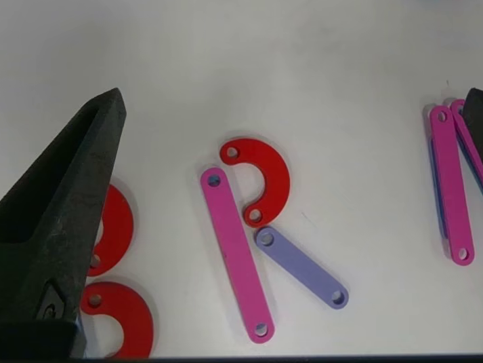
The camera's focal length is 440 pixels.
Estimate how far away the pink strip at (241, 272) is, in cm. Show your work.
Physical size ≈ 13.2 cm
Edge pixels: (210, 168), (263, 342)
Apparent size = sqrt((263 - 210)^2 + (342 - 168)^2) = 182 px
Distance = focal length * physical size / apparent size = 440 * 13.2 / 182 = 31.9 cm
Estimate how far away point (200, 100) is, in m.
0.34
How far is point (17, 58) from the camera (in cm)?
32.3
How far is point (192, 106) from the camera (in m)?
0.34
